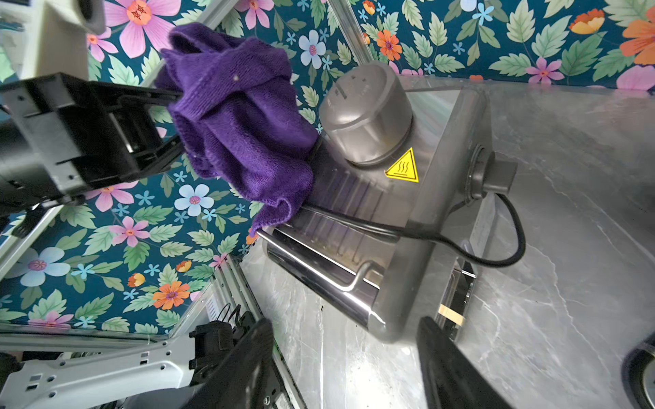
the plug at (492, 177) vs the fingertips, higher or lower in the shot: Higher
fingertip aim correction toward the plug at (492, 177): Right by 12.4 cm / up by 1.9 cm
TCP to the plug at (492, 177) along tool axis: 11.3 cm
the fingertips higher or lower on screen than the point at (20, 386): Higher
